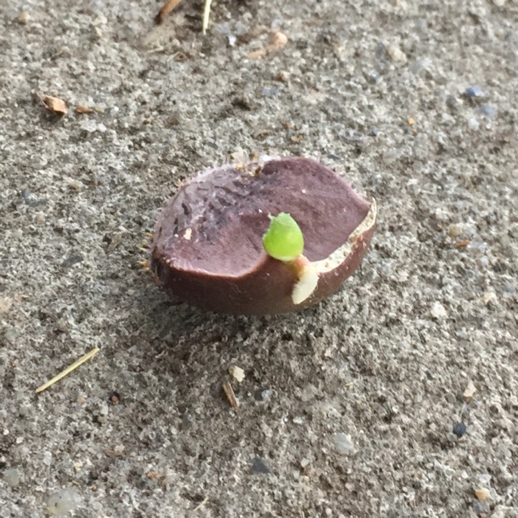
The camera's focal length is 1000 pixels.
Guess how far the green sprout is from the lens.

69 millimeters

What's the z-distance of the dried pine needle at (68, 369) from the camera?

79 millimeters

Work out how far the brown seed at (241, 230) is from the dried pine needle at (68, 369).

18 millimeters

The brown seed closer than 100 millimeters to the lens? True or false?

True

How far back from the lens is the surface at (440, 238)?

89 millimeters

